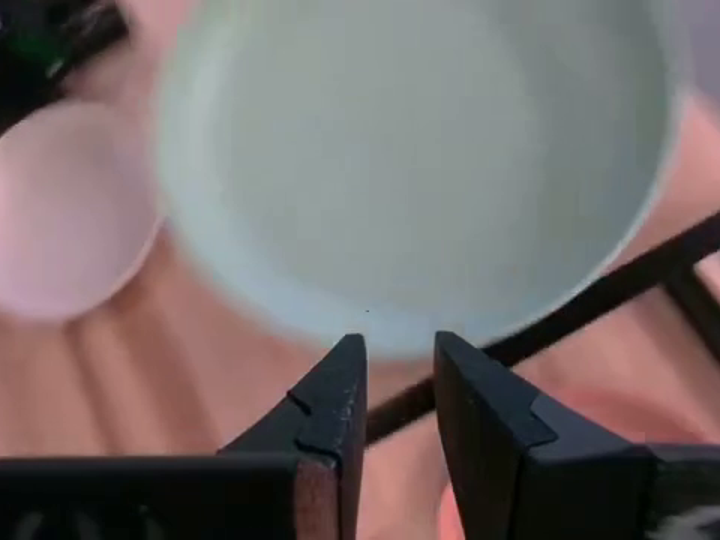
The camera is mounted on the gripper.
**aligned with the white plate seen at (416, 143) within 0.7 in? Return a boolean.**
false

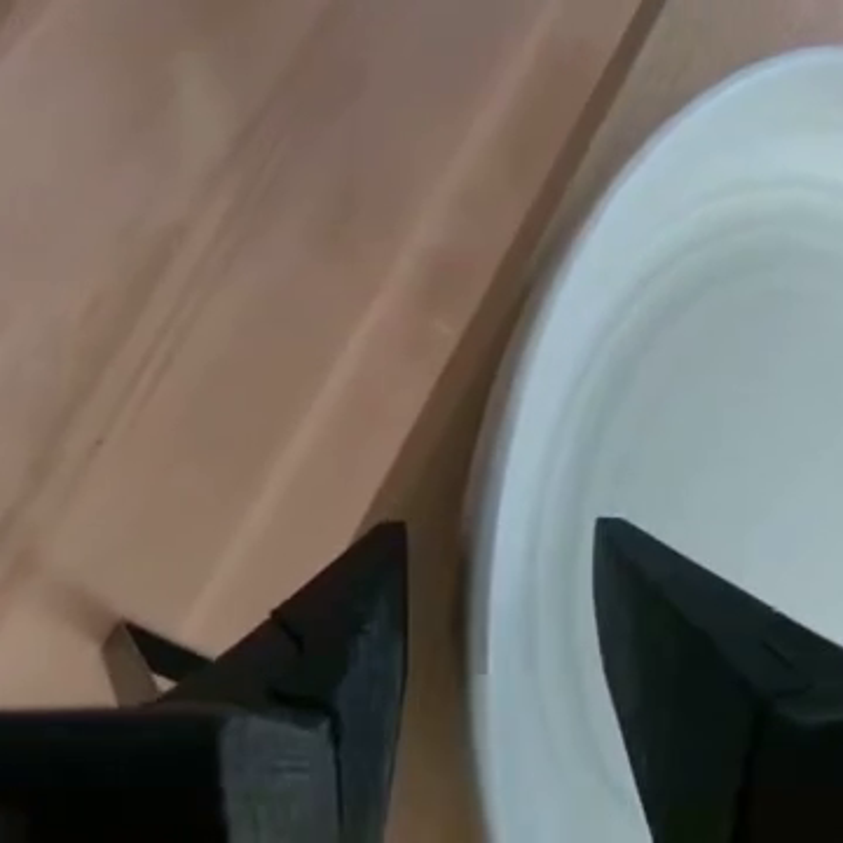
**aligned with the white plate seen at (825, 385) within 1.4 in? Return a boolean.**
false

